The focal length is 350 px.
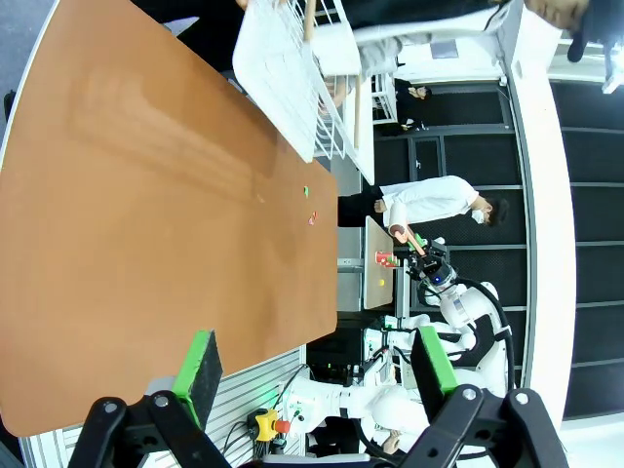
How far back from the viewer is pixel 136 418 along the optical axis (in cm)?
9.7

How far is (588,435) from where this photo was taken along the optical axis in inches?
97.69

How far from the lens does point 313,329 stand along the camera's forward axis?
3.585 feet

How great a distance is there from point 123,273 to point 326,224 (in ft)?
2.812

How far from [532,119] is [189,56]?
3824mm

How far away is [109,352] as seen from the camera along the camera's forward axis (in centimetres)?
39.7

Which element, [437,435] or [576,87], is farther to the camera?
[576,87]

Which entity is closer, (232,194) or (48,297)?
(48,297)

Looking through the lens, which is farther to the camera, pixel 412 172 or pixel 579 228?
pixel 412 172

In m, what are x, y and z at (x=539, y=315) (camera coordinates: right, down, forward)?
(2.271, 0.759, 2.961)

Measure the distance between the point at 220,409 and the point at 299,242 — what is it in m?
0.506

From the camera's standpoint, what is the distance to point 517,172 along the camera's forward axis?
3.402 meters

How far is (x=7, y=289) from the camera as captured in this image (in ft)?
0.879

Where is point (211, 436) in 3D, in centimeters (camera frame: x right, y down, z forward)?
(-23.6, 46.2, 71.8)

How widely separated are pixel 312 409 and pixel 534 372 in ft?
9.846

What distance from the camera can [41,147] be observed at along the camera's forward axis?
30.9cm

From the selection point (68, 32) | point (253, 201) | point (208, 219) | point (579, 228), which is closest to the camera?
point (68, 32)

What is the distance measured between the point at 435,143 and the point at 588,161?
6.056 ft

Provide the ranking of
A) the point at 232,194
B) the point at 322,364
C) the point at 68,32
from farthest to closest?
1. the point at 322,364
2. the point at 232,194
3. the point at 68,32

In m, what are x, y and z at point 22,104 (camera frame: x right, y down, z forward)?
(-0.321, -0.149, 0.276)

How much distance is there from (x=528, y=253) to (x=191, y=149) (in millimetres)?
3646

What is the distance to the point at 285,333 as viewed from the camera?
0.894 m

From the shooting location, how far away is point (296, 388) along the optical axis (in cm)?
111.9
